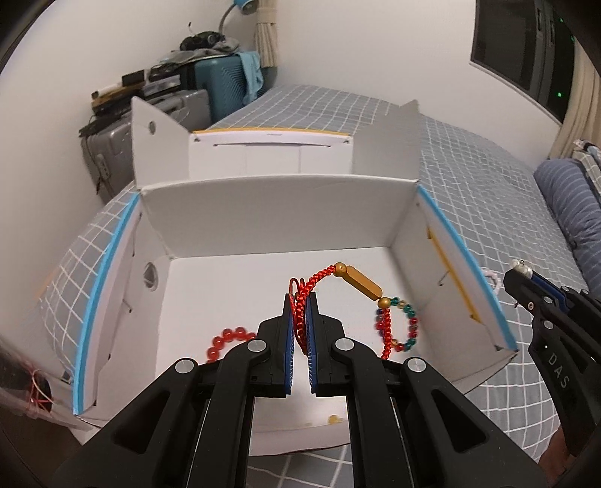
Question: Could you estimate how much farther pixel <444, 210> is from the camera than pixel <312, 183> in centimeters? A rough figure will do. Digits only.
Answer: 19

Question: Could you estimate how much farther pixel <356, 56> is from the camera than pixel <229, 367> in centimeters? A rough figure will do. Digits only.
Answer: 74

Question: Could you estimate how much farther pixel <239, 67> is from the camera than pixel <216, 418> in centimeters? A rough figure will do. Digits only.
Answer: 68

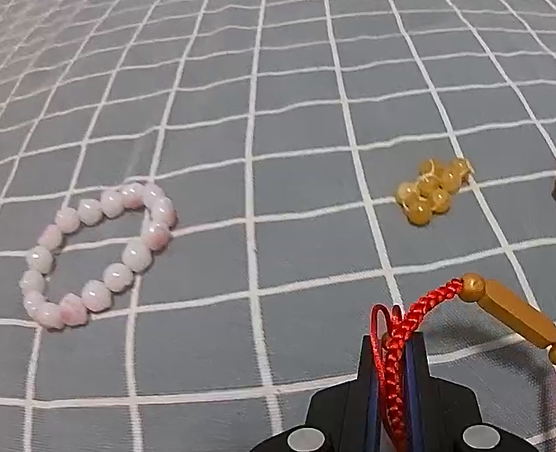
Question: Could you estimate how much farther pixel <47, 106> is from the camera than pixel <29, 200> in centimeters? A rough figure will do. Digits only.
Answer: 6

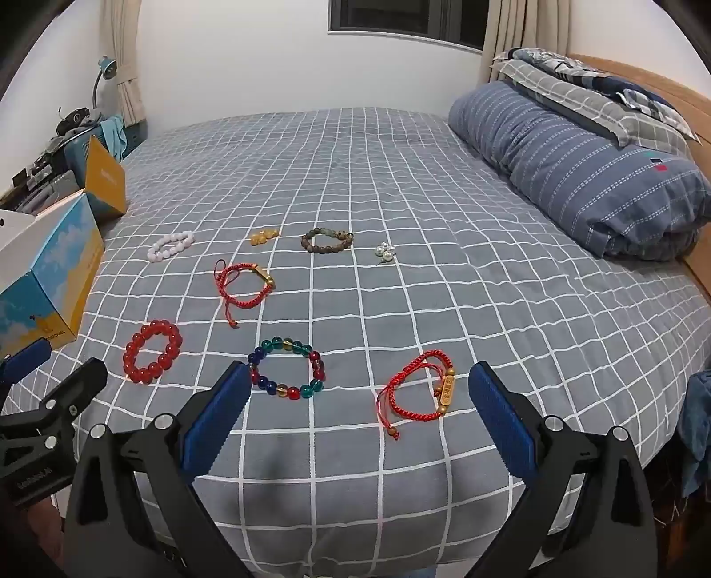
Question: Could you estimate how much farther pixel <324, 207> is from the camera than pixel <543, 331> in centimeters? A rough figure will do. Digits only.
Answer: 18

